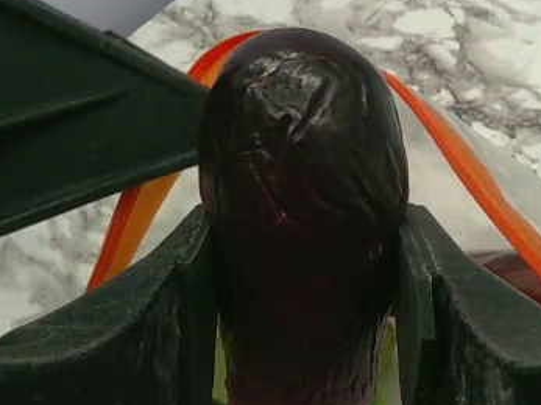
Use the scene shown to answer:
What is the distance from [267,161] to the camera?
0.114 m

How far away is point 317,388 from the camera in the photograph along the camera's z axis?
0.138 metres

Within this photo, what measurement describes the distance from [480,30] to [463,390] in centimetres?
48.0

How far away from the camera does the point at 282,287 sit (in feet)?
0.406

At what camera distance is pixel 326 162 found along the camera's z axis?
0.113 meters

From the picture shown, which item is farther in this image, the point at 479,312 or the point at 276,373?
the point at 276,373

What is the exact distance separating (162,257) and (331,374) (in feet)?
0.162

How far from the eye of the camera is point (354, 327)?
13.1 centimetres

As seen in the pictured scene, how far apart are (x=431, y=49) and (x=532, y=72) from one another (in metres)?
0.088

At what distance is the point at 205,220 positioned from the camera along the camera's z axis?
5.22 inches

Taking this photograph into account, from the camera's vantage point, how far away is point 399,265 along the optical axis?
0.408 feet

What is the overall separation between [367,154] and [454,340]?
0.143 feet

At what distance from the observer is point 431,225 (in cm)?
12.3

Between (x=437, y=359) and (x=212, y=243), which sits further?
(x=212, y=243)

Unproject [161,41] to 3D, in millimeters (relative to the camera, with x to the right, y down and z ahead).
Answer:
(-108, -161, 614)

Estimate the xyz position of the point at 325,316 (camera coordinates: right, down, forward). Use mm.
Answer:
(11, 23, 127)

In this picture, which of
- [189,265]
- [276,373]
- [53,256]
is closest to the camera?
[189,265]

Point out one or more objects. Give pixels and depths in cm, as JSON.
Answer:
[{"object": "dark purple eggplant", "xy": [303, 170], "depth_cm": 11.3}]
